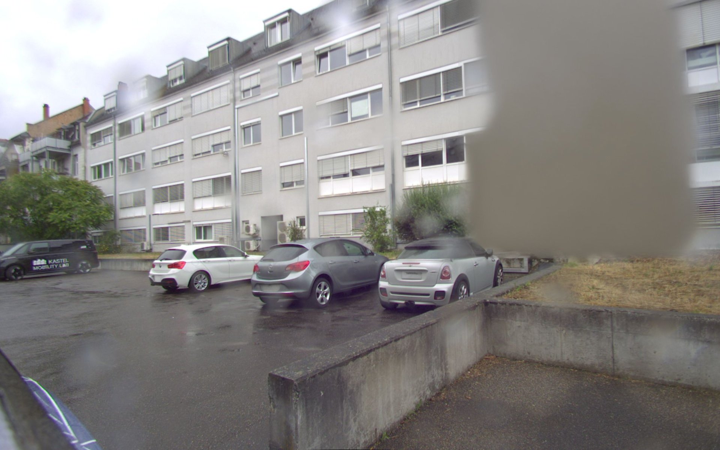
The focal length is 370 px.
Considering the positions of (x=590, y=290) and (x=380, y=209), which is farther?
(x=380, y=209)

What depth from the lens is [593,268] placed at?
24.3 ft

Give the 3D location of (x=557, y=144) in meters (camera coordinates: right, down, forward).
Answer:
(7.98, -3.03, 14.70)

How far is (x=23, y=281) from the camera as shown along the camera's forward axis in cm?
1855

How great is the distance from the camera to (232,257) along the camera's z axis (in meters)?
12.4

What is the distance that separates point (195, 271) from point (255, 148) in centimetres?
1408

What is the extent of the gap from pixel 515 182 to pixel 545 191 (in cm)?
122

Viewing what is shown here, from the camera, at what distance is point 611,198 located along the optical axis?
1375 centimetres

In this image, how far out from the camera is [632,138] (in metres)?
13.5

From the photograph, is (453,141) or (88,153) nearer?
(453,141)

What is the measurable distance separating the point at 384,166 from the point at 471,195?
6.96 metres

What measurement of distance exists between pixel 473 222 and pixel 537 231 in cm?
483

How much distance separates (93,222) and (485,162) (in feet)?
101

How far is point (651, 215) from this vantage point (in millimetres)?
13146

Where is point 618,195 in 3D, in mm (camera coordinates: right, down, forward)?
(9640, -999, 13642)

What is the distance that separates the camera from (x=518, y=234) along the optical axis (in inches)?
608

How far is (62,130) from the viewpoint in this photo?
38464 mm

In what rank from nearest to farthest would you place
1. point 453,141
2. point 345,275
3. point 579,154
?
point 345,275, point 579,154, point 453,141

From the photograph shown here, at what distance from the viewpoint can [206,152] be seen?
87.1 feet

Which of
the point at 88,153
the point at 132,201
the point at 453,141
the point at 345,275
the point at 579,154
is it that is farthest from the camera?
the point at 88,153

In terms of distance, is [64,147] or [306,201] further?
[64,147]

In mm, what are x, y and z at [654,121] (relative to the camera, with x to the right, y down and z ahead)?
(10517, -3483, 13108)

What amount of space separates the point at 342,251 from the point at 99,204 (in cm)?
3057
